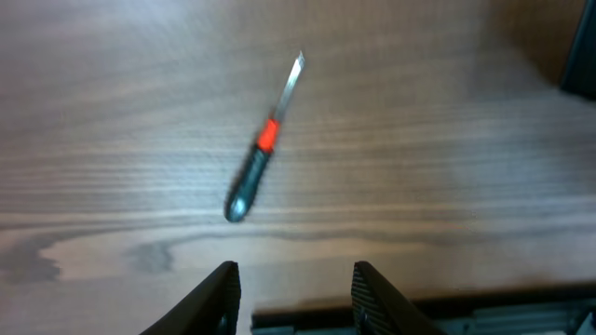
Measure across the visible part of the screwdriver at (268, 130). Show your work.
True size ~ 14.1 cm
Edge pixels: (232, 221), (298, 56)
Apparent size = sqrt((298 - 232)**2 + (221 - 56)**2) = 178 px
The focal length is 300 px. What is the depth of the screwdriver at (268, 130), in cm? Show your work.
Distance = focal length * true size / apparent size = 300 * 14.1 / 178 = 23.8 cm
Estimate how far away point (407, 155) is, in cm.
24.9
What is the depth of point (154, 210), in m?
0.273
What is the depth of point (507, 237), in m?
0.297
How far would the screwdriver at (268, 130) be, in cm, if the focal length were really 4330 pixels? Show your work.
Distance = focal length * true size / apparent size = 4330 * 14.1 / 178 = 343.0 cm
